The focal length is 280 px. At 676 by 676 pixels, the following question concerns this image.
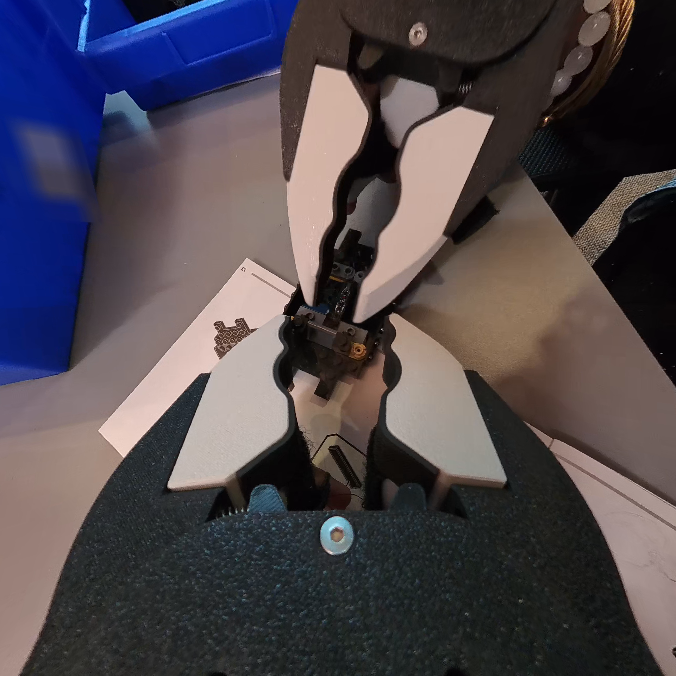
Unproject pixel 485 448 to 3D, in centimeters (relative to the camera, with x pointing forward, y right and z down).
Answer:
(6.8, 3.6, 2.7)

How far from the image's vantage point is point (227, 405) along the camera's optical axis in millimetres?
81

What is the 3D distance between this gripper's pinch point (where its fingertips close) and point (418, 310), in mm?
48

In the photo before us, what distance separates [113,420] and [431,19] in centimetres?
22.5

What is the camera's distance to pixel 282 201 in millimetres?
198

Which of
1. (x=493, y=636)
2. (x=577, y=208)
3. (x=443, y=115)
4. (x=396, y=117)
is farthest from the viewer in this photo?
(x=577, y=208)

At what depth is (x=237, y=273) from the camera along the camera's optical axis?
18.2 cm

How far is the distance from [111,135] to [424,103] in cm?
27.9

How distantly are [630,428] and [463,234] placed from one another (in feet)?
0.409

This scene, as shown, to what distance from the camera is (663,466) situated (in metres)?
0.121

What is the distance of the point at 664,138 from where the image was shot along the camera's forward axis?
8.65 inches

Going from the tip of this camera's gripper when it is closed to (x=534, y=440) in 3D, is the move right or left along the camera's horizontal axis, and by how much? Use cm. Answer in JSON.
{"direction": "right", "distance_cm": 4.9}

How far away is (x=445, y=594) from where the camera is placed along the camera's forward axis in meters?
0.043

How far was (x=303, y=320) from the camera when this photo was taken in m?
0.145

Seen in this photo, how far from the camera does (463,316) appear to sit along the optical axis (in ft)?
0.506

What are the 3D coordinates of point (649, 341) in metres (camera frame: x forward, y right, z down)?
(0.180, 0.198, 0.002)

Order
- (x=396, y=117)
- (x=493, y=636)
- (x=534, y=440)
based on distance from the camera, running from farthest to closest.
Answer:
(x=396, y=117) > (x=534, y=440) > (x=493, y=636)

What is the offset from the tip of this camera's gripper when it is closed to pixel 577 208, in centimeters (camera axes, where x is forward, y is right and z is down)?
(17.7, 27.1, -13.9)

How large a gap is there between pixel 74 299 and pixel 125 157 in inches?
5.30

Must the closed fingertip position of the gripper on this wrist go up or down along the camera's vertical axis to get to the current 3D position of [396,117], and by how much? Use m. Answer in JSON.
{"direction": "up", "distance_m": 0.088}

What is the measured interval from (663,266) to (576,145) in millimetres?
123

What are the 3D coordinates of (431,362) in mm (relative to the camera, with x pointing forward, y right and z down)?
(96, 32, 8)

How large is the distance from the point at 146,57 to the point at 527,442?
32.7cm

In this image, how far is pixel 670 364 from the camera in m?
0.167

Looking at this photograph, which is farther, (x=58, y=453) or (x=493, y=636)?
(x=58, y=453)

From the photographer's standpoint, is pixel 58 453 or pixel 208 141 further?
pixel 208 141

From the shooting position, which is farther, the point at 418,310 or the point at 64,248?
the point at 64,248
